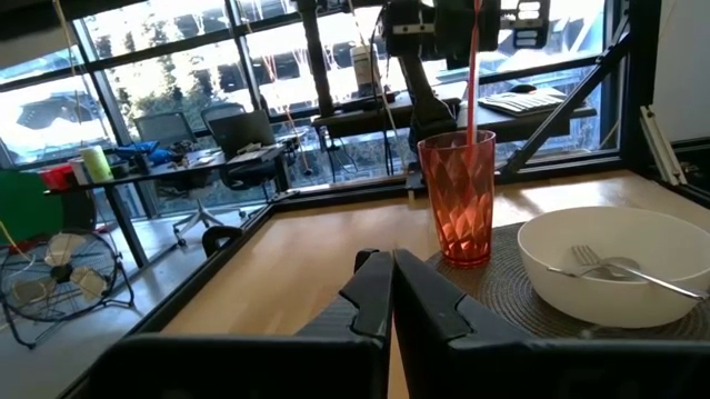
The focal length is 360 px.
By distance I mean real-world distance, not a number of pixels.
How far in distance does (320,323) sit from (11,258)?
3.851m

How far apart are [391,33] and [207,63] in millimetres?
3453

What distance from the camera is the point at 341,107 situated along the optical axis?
1228 millimetres

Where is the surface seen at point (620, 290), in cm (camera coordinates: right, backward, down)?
(21.3, -28.2, 7.3)

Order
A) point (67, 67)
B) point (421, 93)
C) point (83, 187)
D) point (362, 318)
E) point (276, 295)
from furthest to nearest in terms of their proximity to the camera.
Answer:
point (67, 67) > point (83, 187) > point (421, 93) > point (276, 295) > point (362, 318)

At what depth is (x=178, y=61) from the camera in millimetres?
3417

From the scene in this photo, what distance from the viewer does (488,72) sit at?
3.111m

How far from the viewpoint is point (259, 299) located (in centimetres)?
49.3

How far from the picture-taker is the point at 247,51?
10.918 feet

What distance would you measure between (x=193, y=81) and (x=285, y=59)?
92.7 centimetres

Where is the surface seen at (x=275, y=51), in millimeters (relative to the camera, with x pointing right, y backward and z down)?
(-735, -3305, -1355)

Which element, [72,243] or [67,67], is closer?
[72,243]

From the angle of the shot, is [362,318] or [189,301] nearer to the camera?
[362,318]

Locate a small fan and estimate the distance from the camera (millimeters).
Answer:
(50, 271), 2311 millimeters

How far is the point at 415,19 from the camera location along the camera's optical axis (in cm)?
43.5

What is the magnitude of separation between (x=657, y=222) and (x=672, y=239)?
0.080ft

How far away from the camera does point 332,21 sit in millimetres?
2955

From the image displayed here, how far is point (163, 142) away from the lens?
3570 millimetres
